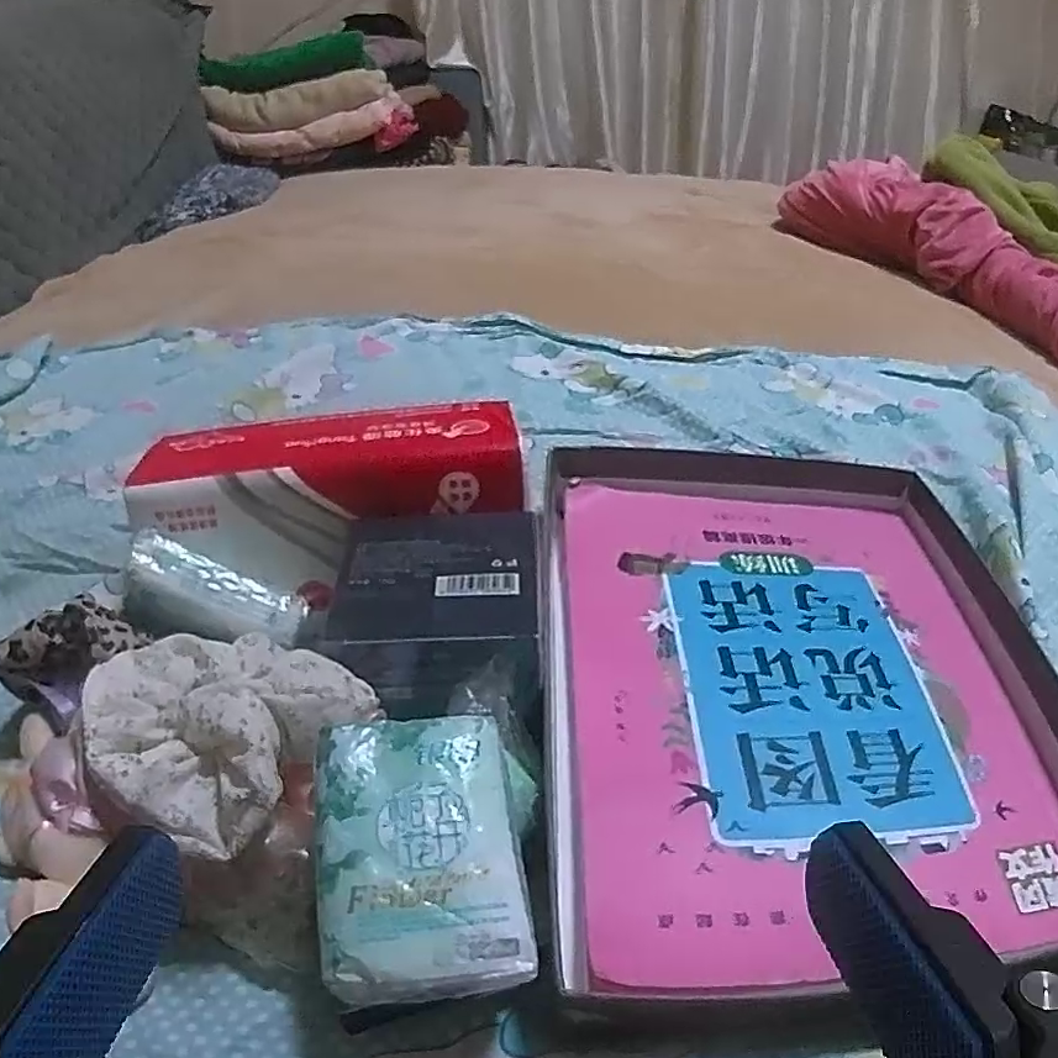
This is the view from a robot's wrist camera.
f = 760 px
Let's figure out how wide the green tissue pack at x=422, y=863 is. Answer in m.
Roughly 0.054 metres.
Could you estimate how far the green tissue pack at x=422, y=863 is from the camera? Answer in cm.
Roughly 18.6 centimetres.
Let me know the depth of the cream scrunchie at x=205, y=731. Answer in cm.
Roughly 20.7 centimetres.
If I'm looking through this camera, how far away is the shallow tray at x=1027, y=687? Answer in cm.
Roughly 28.5 centimetres.
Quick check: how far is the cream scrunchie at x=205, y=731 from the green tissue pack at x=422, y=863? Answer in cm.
Roughly 7.4 centimetres.
